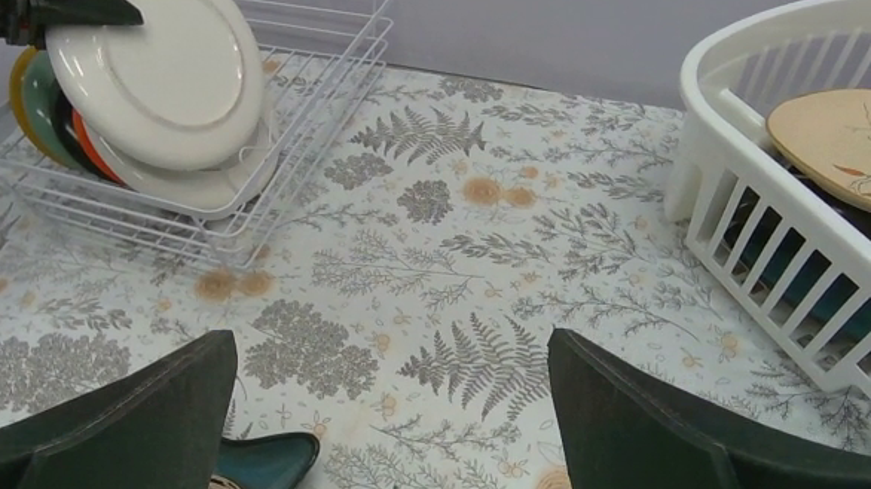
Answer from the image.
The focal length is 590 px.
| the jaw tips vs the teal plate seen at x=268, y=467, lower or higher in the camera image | higher |
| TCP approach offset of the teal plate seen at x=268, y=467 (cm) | 9 |
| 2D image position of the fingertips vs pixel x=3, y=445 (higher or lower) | higher |
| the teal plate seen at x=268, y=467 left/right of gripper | left |
